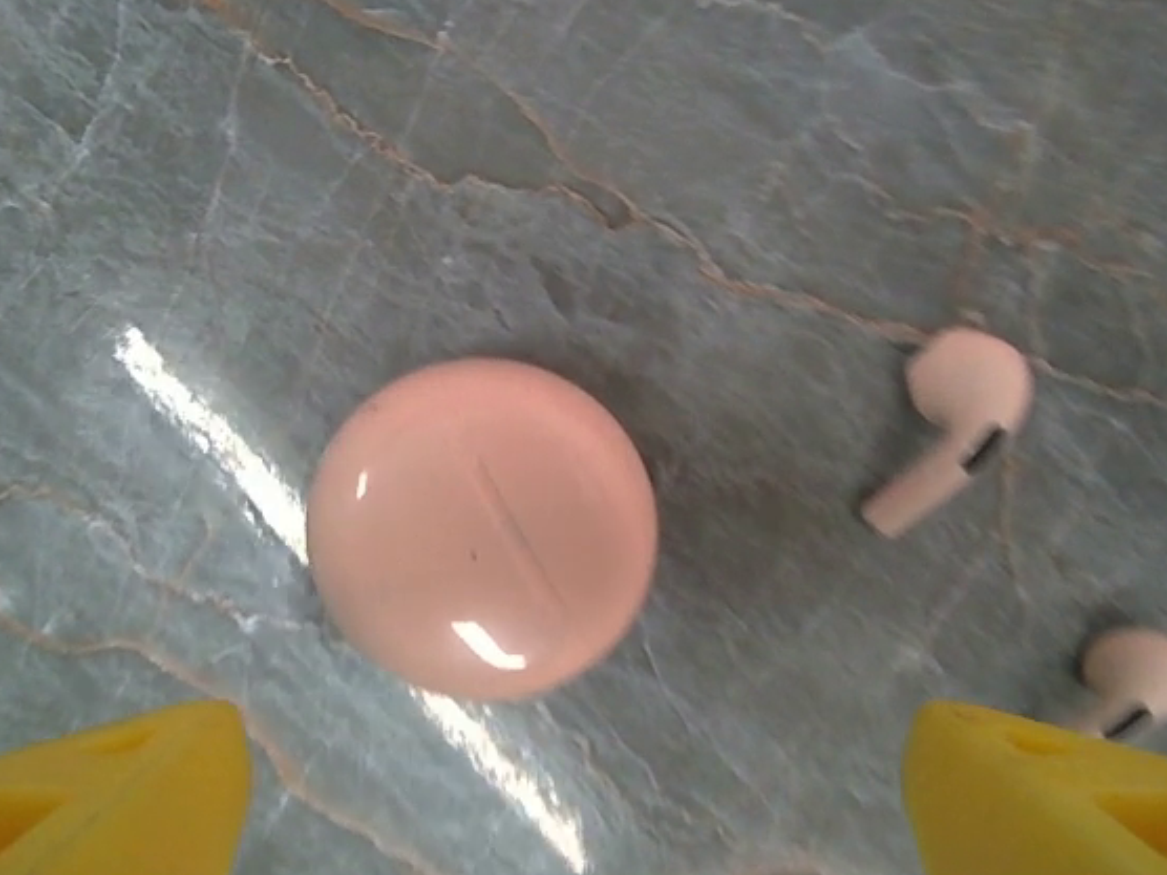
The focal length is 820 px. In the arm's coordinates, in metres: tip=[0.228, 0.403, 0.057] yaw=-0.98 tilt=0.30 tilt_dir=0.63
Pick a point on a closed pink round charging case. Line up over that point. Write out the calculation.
Closed pink round charging case: pixel (481, 525)
Spot straight below the gripper: (578, 656)
Error right in the image ≈ -0.013 m
Error up in the image ≈ 0.018 m
Image right, in the arm's axes = (cos(yaw), sin(yaw)) = (cos(-0.98), sin(-0.98)) = (0.557, -0.830)
Image up, in the arm's axes = (-sin(yaw), cos(yaw)) = (0.830, 0.557)
Move = error right × image right + error up × image up = -0.013 × (0.557, -0.830) + 0.018 × (0.830, 0.557) = (0.008, 0.021) m
Target = tip + move = (0.228, 0.403) + (0.008, 0.021) = (0.236, 0.424) m
Length of the move = √(0.008² + 0.021²) = 0.022 m
Already lined up (within 0.02 m)? 0.022 ≥ 0.02, so no
